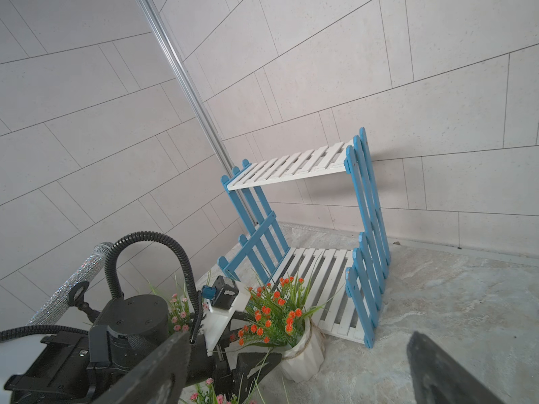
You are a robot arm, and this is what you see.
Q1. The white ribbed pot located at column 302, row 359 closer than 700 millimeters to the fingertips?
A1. yep

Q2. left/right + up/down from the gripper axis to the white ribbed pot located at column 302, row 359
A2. right by 5 millimeters / down by 284 millimeters

